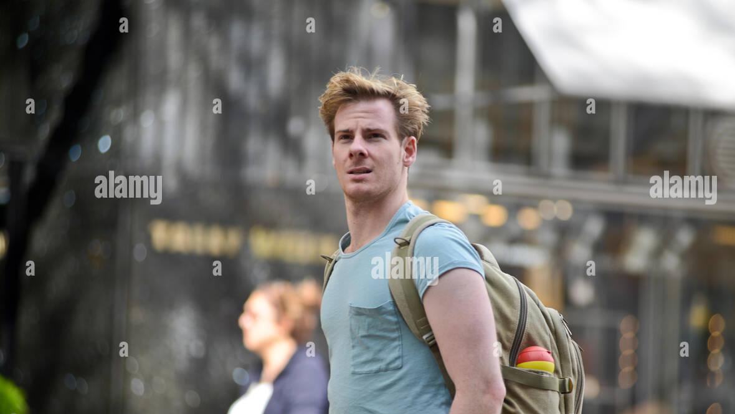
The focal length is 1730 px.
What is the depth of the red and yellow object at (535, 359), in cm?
467.6
